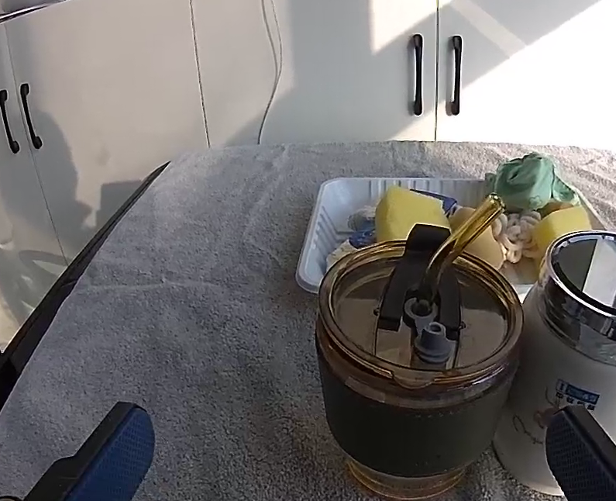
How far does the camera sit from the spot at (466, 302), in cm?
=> 20.0
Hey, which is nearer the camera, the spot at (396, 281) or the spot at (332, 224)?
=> spot at (396, 281)
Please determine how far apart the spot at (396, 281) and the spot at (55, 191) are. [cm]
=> 87.8
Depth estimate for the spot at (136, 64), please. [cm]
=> 73.5
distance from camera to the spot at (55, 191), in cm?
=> 87.5
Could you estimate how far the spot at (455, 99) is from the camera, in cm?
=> 71.6
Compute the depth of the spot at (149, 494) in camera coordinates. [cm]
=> 23.4
